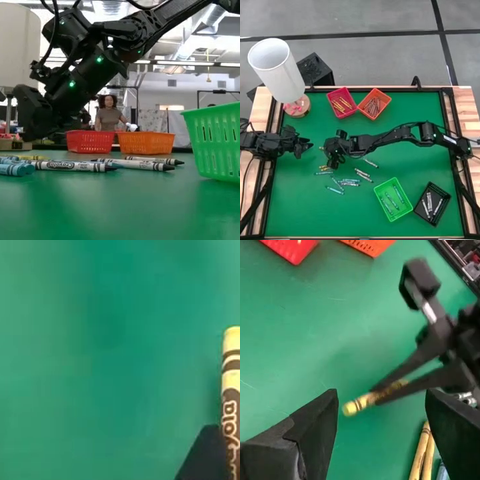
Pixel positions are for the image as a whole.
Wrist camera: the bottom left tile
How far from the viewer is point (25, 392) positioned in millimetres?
151

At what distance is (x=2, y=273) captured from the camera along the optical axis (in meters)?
0.179

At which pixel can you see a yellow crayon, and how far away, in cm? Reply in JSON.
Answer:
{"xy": [236, 400], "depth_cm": 10.9}

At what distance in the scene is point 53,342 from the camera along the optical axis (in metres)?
0.161

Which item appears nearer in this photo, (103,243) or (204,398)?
(204,398)

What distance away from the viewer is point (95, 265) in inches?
7.03

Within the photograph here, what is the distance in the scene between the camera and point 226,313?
0.161 m

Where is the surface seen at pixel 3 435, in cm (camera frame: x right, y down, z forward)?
(-3.7, 2.5, 14.4)

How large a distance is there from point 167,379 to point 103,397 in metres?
0.024

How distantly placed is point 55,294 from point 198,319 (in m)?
0.056

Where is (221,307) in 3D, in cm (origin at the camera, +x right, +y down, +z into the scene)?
(4.0, -2.1, 16.3)

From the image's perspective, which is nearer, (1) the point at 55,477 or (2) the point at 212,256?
(1) the point at 55,477

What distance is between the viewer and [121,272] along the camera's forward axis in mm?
175

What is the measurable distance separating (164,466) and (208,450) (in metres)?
0.047

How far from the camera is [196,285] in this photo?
0.556ft

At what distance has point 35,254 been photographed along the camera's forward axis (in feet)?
0.603
